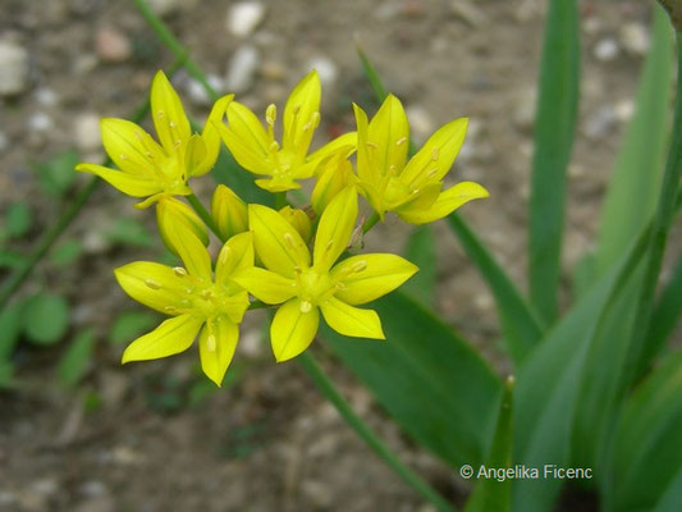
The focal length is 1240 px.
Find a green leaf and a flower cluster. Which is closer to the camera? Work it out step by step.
Green leaf: at (640, 154), depth ≈ 23.0 cm
Flower cluster: at (265, 232), depth ≈ 15.6 cm
Compare the depths: 15.6 < 23.0
Answer: flower cluster
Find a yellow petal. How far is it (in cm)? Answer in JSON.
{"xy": [445, 204], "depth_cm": 16.3}
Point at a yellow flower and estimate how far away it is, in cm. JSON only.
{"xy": [317, 277], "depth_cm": 16.3}
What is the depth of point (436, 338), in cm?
19.2
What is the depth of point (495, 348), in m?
0.258
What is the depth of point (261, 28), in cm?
31.9
